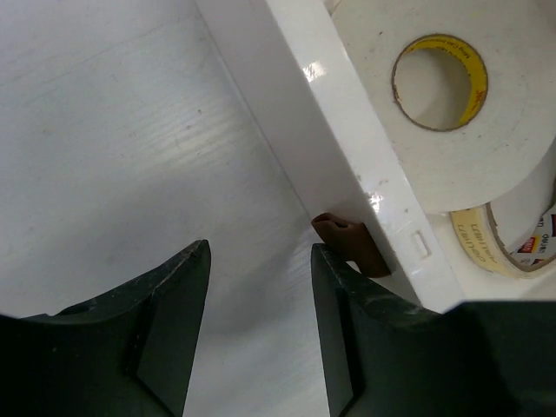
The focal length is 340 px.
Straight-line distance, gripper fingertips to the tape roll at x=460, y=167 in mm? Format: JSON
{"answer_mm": 93}
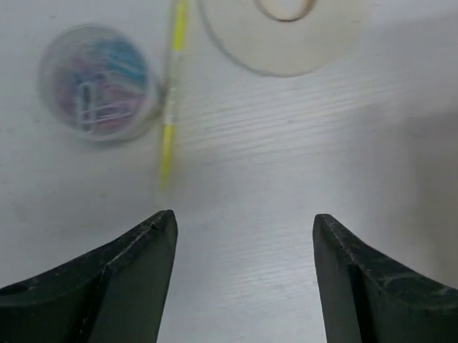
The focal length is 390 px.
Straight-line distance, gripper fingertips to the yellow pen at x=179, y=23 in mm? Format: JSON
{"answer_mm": 169}
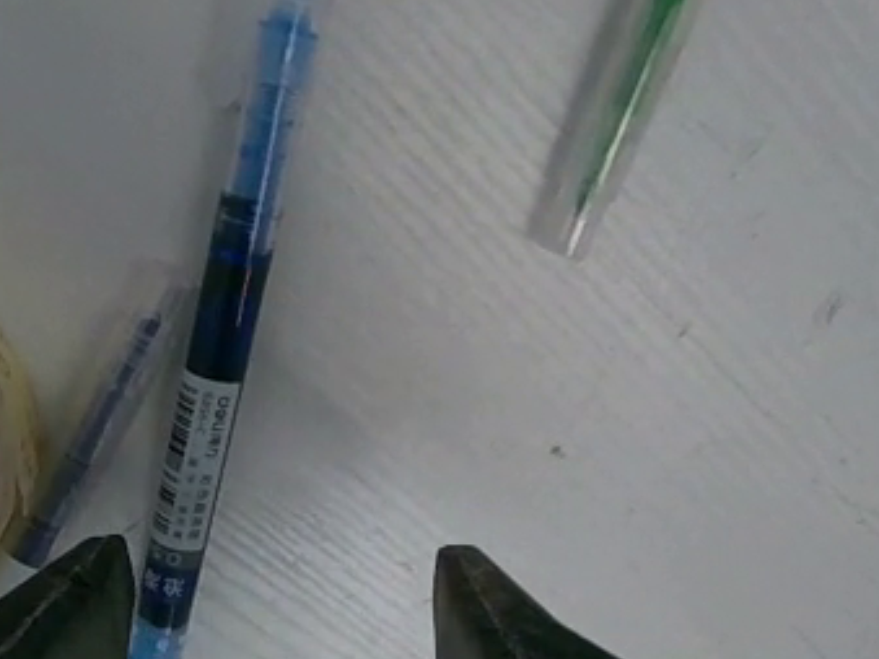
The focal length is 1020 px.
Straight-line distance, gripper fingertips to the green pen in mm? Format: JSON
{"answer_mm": 92}
